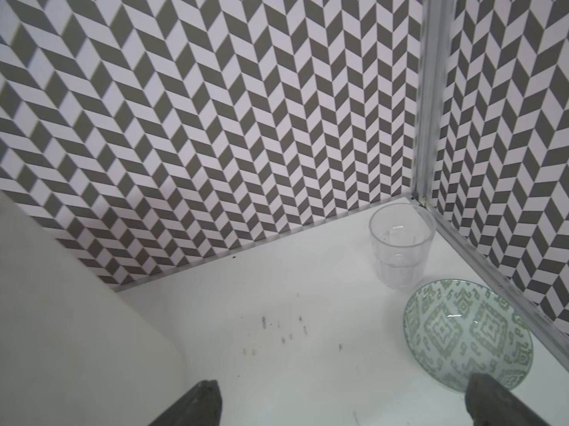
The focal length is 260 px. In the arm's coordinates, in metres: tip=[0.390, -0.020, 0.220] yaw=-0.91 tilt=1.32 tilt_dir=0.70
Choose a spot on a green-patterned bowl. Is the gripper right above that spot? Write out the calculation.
Green-patterned bowl: at (466, 334)
Where the gripper would land: below the picture
Error right in the picture ≈ 0.138 m
Error up in the picture ≈ 0.119 m
Picture right, in the arm's axes = (cos(yaw), sin(yaw)) = (cos(-0.91), sin(-0.91)) = (0.614, -0.790)
Picture up, in the arm's axes = (-sin(yaw), cos(yaw)) = (0.790, 0.614)
Move = error right × picture right + error up × picture up = 0.138 × (0.614, -0.790) + 0.119 × (0.790, 0.614) = (0.179, -0.036) m
Goal = tip + move = (0.390, -0.020) + (0.179, -0.036) = (0.569, -0.056) m
Length of the move = √(0.179² + (-0.036)²) = 0.183 m
Lined up (within 0.02 m)? 0.183 ≥ 0.02, so no
